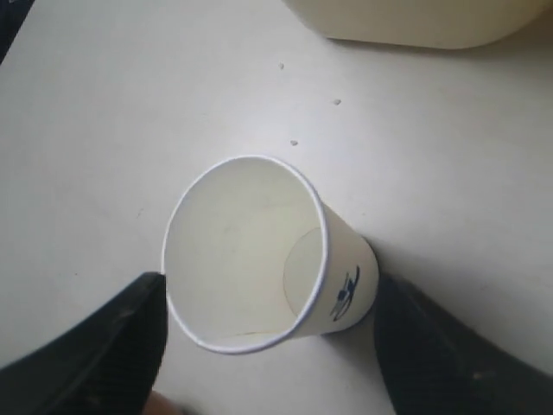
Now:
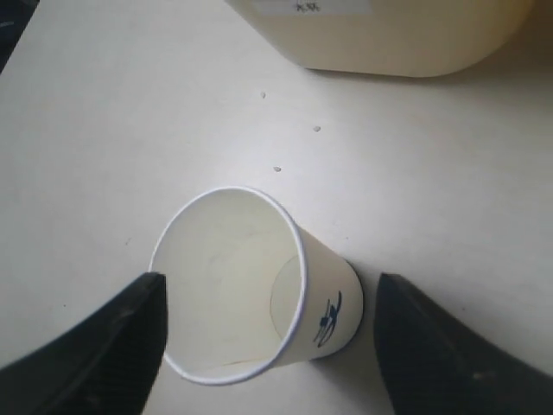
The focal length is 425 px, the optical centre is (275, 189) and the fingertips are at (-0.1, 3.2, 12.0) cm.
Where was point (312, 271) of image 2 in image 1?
[333, 246]
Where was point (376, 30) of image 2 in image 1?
out of view
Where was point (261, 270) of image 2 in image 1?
[276, 244]
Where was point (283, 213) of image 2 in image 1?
[306, 184]
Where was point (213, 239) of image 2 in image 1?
[229, 209]
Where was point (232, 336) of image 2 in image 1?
[245, 308]
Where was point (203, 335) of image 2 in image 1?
[216, 305]
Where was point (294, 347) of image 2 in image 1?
[309, 323]
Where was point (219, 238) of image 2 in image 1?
[235, 208]
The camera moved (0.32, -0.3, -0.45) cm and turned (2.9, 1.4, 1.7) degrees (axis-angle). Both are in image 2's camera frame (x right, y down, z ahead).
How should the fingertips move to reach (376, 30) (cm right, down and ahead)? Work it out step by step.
Match in image 1: out of view, so can't triangulate
Depth ≈ 20.1 cm
Right of the camera = (x − centre x) × depth / focal length = (376 − 275) × 20.1 / 425 = 4.8 cm
Down from the camera = (y − centre y) × depth / focal length = (30 − 189) × 20.1 / 425 = -7.5 cm
Offset = (right, down, depth) − fingertips = (4.8, -7.5, 20.1) − (-0.1, 3.2, 12.0) = (4.9, -10.7, 8.1) cm
Between the fingers? no
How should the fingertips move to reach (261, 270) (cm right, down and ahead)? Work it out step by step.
Match in image 1: (276, 244)
Lens distortion: small
Corrected for the turn = (276, 244) rotated by (-2.9, -1.4, -1.7) degrees = (268, 266)
Disparity in x = 268 − 261 = 7 px, too small to triangulate
Depth ≈ 23.4 cm
Right of the camera = (x − centre x) × depth / focal length = (261 − 275) × 23.4 / 425 = -0.8 cm
Down from the camera = (y − centre y) × depth / focal length = (270 − 189) × 23.4 / 425 = 4.5 cm
Offset = (right, down, depth) − fingertips = (-0.8, 4.5, 23.4) − (-0.1, 3.2, 12.0) = (-0.7, 1.3, 11.4) cm
Between the fingers? no
